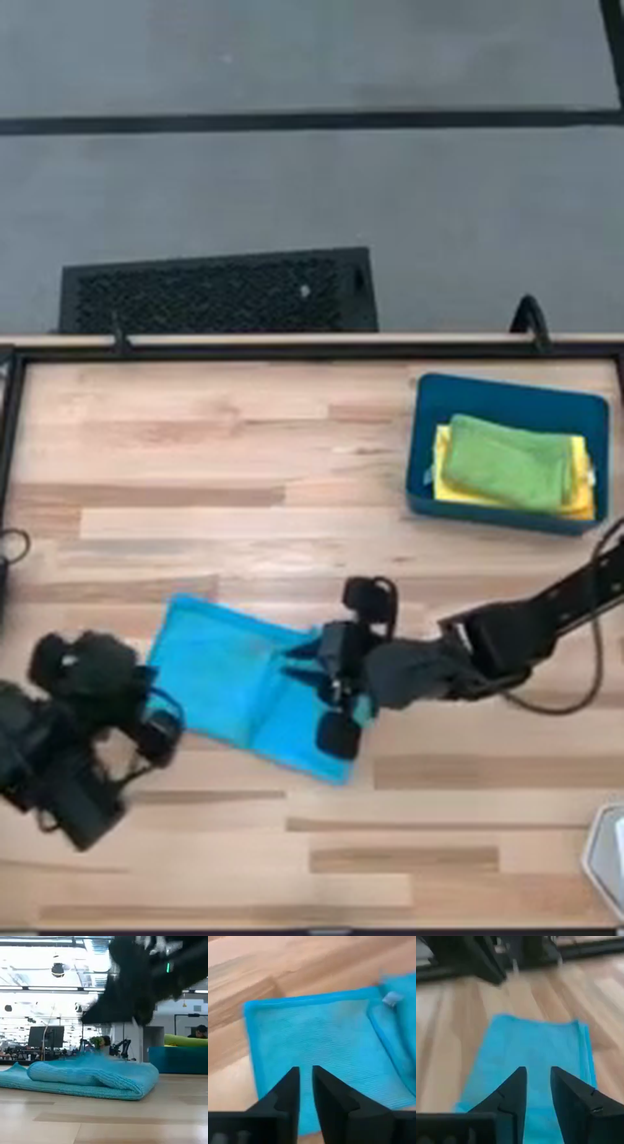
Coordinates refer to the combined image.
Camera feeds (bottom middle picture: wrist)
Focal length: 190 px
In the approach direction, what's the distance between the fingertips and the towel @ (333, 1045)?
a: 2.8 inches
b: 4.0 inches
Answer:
b
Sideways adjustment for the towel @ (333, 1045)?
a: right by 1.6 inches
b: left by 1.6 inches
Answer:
a
